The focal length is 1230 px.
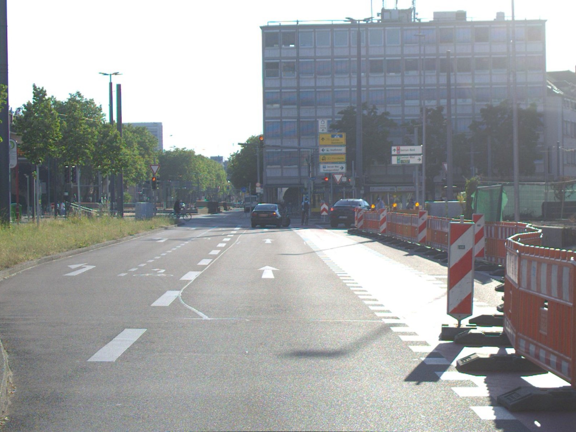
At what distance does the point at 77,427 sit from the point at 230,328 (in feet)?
21.8

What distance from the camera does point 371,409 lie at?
30.0ft

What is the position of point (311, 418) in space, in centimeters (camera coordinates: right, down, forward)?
(17, 143, 875)

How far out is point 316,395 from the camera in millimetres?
9759

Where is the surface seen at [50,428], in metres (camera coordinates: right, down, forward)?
(-1.59, 1.41, 8.24)

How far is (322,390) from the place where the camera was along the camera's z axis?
10.00 m

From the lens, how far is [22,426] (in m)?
8.20

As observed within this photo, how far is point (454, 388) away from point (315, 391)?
1.18 metres

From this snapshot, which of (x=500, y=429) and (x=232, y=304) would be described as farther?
(x=232, y=304)

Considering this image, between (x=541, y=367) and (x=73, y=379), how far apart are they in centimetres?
401

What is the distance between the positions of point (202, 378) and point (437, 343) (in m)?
3.84

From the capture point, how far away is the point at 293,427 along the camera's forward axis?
27.4 feet

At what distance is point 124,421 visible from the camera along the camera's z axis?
8.48 m

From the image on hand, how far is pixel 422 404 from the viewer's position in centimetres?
938

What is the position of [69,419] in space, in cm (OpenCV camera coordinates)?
(-153, 141, 862)

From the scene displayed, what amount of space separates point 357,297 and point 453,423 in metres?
11.5

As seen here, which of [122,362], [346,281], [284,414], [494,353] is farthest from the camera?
[346,281]

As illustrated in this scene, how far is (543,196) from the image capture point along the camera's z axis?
6560 centimetres

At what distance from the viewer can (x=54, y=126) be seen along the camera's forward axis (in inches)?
1751

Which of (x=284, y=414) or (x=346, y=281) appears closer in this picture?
(x=284, y=414)

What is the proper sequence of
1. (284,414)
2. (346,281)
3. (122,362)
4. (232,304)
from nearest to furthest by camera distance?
(284,414), (122,362), (232,304), (346,281)

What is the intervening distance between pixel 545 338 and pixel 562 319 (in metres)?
0.66

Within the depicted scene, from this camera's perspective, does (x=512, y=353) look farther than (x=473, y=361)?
Yes
